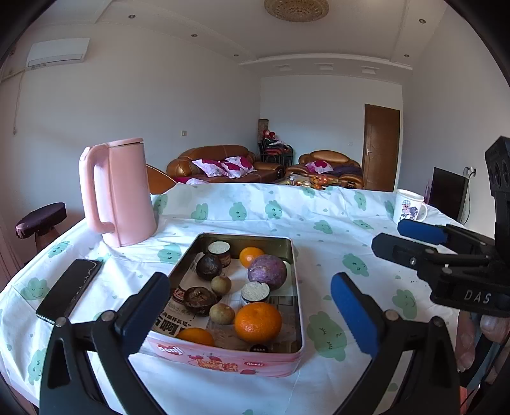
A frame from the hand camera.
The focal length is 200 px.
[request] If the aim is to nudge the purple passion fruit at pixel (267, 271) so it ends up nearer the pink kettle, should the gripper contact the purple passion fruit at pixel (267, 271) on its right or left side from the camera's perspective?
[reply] Right
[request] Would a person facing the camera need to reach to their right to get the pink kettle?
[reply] Yes
